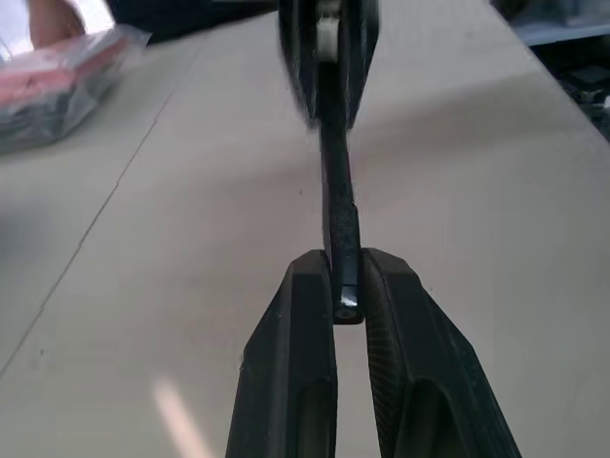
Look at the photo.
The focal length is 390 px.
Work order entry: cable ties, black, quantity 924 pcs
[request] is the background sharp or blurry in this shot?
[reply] somewhat blurry
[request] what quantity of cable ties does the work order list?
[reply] 924 pcs
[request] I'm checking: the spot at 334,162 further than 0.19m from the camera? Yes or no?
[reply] No.
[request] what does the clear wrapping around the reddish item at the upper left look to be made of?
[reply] clear plastic
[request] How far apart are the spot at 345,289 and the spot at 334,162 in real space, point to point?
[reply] Approximately 0.038m.
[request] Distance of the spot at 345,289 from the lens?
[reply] Approximately 0.093m.
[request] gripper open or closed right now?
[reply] The gripper is closed on a thin dark object.
